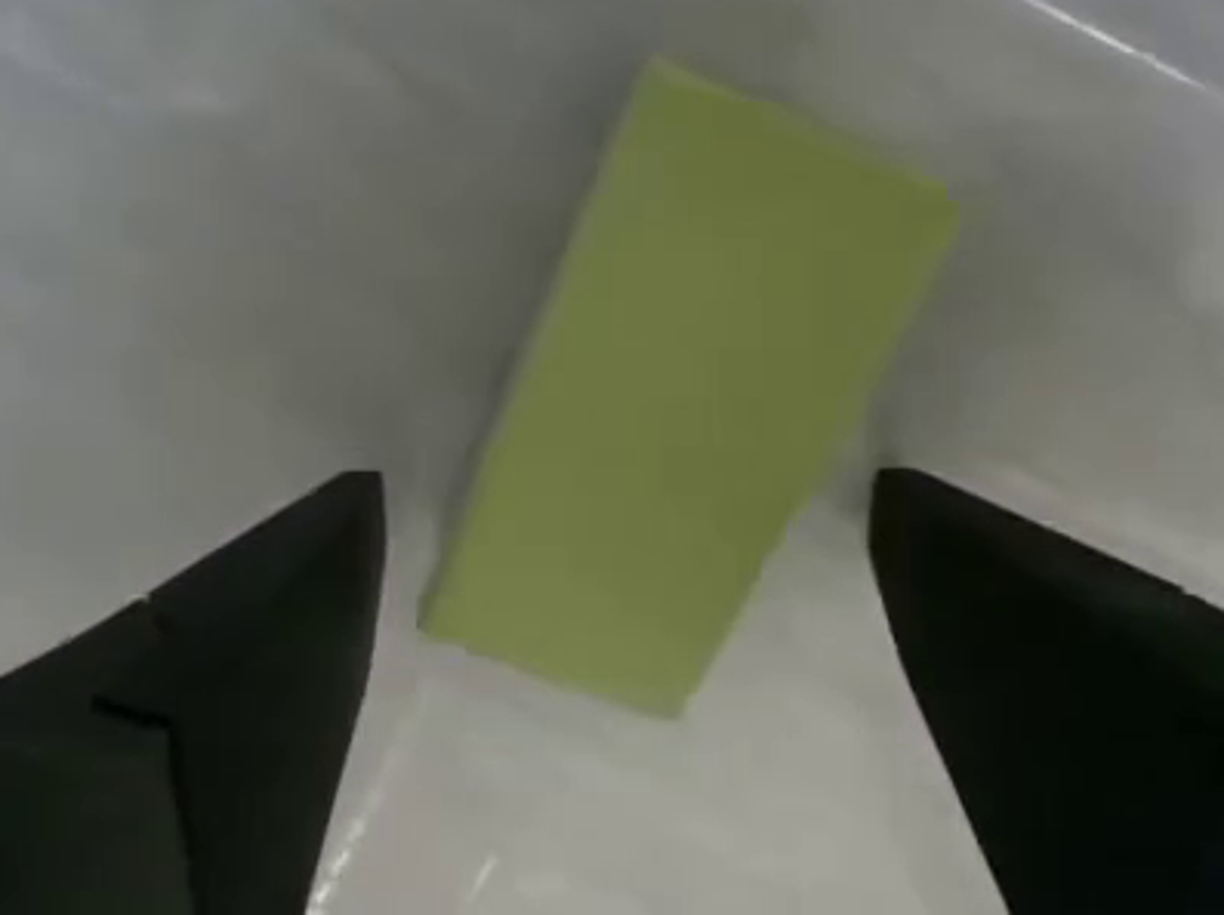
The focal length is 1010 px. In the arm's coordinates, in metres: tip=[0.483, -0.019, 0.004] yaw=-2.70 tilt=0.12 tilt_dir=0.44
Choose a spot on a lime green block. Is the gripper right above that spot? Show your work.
Lime green block: at (689, 386)
Going straight down, the gripper lands at: (655, 531)
Offset right in the image ≈ 0.003 m
Offset up in the image ≈ 0.018 m
Image right, in the arm's axes = (cos(yaw), sin(yaw)) = (cos(-2.70), sin(-2.70)) = (-0.904, -0.427)
Image up, in the arm's axes = (-sin(yaw), cos(yaw)) = (0.427, -0.904)
Move = offset right × image right + offset up × image up = 0.003 × (-0.904, -0.427) + 0.018 × (0.427, -0.904) = (0.005, -0.018) m
New position = tip + move = (0.483, -0.019) + (0.005, -0.018) = (0.488, -0.037) m
Length of the move = √(0.005² + (-0.018)²) = 0.019 m
Lined up (within 0.02 m)? 0.019 < 0.02, so yes
